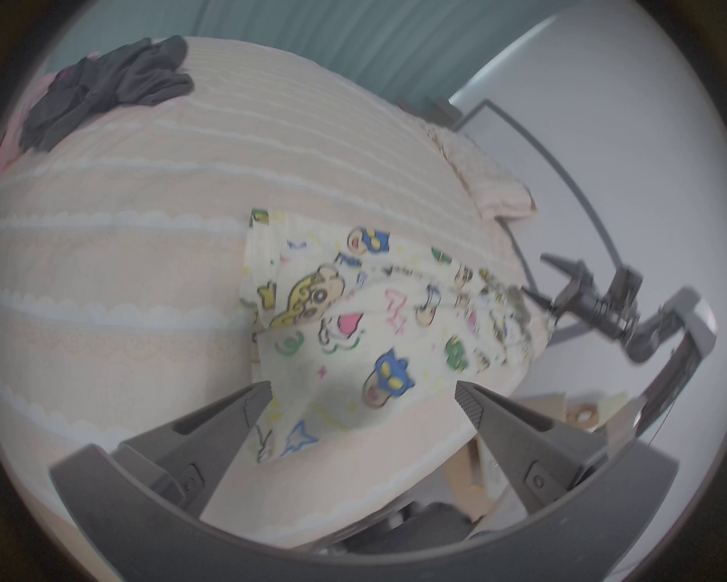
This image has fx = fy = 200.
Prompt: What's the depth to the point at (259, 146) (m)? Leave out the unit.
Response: 0.189

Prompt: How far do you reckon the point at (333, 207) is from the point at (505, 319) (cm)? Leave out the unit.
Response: 34.9

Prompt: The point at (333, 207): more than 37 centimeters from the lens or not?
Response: no

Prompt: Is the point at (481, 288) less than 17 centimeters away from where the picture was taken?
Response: no

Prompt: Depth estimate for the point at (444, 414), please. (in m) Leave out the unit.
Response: 0.185

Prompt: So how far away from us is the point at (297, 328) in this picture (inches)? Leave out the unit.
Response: 5.4

